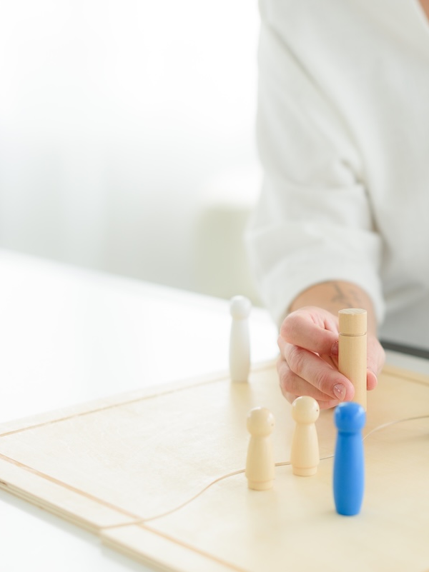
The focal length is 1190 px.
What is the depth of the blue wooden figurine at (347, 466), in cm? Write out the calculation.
Edge pixels: (349, 401), (348, 516)
True size ≈ 8.9 cm
Apparent size = √((349 - 348)² + (516 - 401)²) = 115 px
Depth = focal length · true size / apparent size = 1190 · 8.9 / 115 = 92.1 cm
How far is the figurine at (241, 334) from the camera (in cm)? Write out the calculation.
Edge pixels: (240, 295), (239, 383)
True size ≈ 9.4 cm
Apparent size = √((240 - 239)² + (383 - 295)²) = 88 px
Depth = focal length · true size / apparent size = 1190 · 9.4 / 88 = 127.1 cm
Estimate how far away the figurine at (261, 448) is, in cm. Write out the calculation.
Edge pixels: (260, 407), (260, 490)
True size ≈ 6.8 cm
Apparent size = 490 - 407 = 83 px
Depth = focal length · true size / apparent size = 1190 · 6.8 / 83 = 97.5 cm
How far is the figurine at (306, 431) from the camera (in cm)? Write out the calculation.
Edge pixels: (305, 395), (305, 476)
True size ≈ 6.9 cm
Apparent size = 476 - 395 = 81 px
Depth = focal length · true size / apparent size = 1190 · 6.9 / 81 = 101.4 cm
